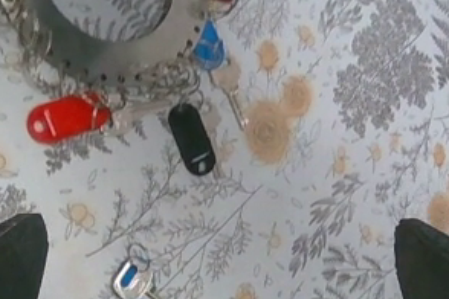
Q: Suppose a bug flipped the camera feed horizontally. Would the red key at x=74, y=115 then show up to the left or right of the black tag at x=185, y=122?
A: right
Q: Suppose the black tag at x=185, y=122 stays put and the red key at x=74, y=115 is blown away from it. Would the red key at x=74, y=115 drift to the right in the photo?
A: no
